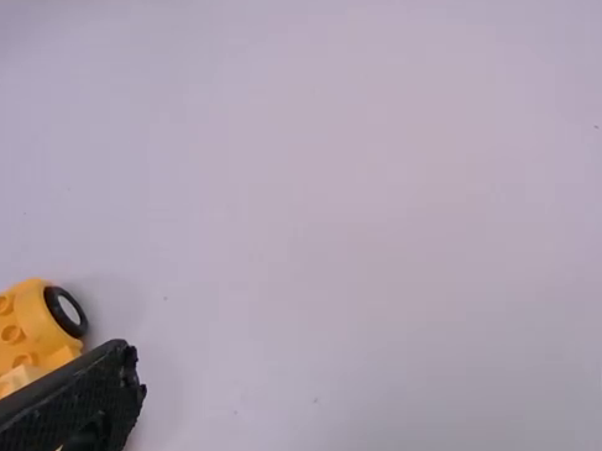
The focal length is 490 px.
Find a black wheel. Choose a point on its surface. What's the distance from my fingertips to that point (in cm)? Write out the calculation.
Where the fingertips would meet: at (372, 366), depth: about 9.5 cm
Black wheel: at (66, 309), depth: about 22.5 cm
Ahead = object depth - fingertip depth = 22.5 - 9.5 = 13.0 cm
Right of the fingertips: about -14.3 cm
Down from the fingertips: about 2.2 cm
Total distance = sqrt(ahead^2 + right^2 + down^2) = sqrt(13.0^2 + (-14.3)^2 + 2.2^2) = 19.5 cm
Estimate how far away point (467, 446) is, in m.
0.208
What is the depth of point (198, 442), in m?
0.210
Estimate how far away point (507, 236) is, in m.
0.255
